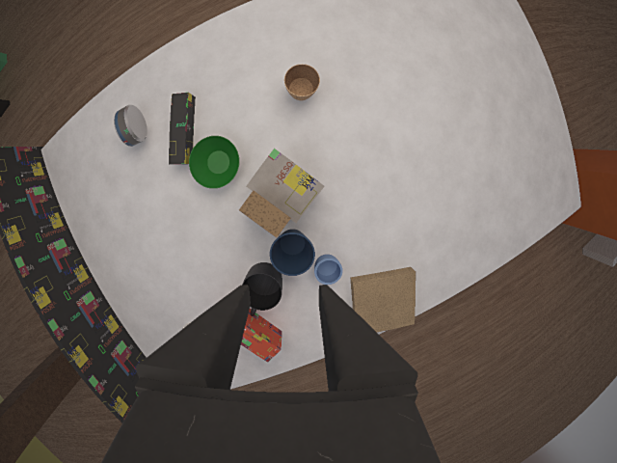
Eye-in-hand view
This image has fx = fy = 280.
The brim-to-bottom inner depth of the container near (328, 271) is 33 millimetres.
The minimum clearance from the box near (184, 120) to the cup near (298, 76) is 188 millimetres.
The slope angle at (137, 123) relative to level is 90 degrees.
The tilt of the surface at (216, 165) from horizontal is 0 degrees.
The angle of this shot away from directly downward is 13 degrees.
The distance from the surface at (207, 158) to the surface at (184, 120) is 93 millimetres.
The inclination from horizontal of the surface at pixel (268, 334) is 90 degrees.
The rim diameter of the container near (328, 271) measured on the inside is 49 millimetres.
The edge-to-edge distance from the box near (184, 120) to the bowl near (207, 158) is 6 millimetres.
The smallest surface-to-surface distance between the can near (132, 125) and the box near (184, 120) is 66 millimetres.
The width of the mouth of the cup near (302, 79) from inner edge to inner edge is 61 millimetres.
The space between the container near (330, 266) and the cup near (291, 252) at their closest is 26 millimetres.
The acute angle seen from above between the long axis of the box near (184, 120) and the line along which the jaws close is 88 degrees.
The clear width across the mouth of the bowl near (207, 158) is 100 millimetres.
